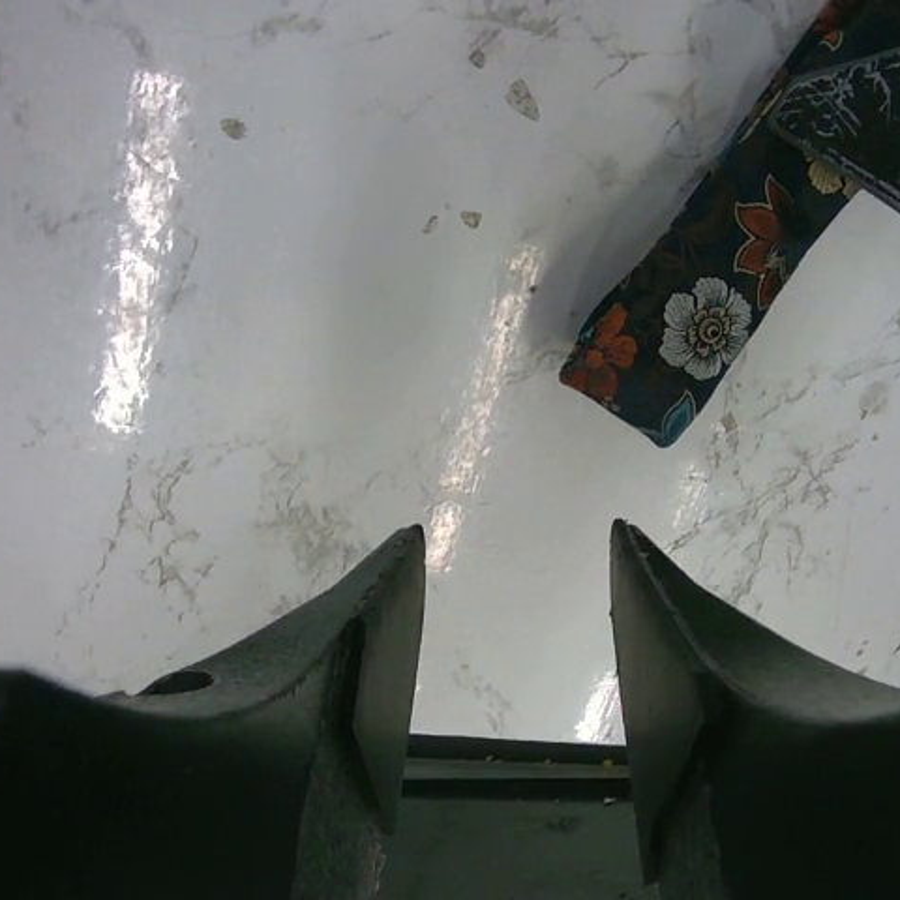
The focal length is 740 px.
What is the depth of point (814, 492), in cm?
27.9
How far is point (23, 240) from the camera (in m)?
0.18
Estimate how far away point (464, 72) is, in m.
0.19
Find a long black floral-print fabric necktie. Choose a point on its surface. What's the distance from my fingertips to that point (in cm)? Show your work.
Where the fingertips would meet: at (516, 545), depth ~ 14.9 cm
Long black floral-print fabric necktie: at (657, 345), depth ~ 19.7 cm
Ahead = object depth - fingertip depth = 19.7 - 14.9 = 4.8 cm
Right of the fingertips ~ 3.7 cm
Down from the fingertips ~ -4.7 cm
Straight-line distance = sqrt(ahead**2 + right**2 + down**2) = sqrt(4.8**2 + 3.7**2 + (-4.7)**2) = 7.7 cm
